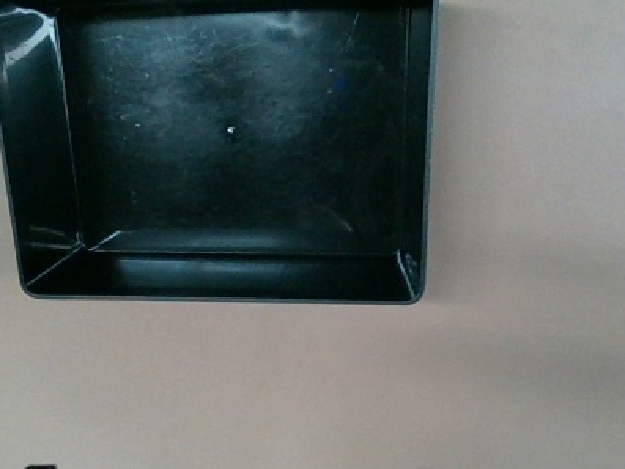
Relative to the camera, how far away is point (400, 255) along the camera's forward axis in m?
0.555

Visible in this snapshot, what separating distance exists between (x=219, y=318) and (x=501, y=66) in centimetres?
33.8

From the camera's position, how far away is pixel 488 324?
571mm

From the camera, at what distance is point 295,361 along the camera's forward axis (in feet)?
1.947

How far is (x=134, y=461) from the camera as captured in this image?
0.632 m

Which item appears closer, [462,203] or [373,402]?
[462,203]

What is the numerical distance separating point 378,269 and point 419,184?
9.3 cm

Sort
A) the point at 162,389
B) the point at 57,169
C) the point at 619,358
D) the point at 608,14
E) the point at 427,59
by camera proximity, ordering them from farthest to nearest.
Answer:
the point at 162,389, the point at 619,358, the point at 57,169, the point at 608,14, the point at 427,59

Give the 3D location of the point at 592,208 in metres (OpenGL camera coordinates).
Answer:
(0.242, 0.022, -0.539)

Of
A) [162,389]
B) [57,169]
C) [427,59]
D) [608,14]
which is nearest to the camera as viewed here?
[427,59]

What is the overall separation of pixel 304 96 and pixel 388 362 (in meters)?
0.261

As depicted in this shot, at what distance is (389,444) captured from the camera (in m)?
0.608

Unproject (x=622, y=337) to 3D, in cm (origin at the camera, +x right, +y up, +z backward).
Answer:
(28.4, -9.5, -56.5)

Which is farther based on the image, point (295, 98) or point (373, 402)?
point (373, 402)

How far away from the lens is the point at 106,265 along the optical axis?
54.9 cm

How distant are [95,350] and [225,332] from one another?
0.453 ft

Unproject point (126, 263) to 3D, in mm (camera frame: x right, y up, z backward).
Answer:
(-172, -27, -555)

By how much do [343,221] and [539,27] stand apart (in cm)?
22.4

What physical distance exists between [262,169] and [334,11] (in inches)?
5.72

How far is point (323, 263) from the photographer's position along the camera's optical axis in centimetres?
55.1

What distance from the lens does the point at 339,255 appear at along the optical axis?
56.5 centimetres

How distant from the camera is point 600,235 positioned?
0.544 meters

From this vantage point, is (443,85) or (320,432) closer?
(443,85)
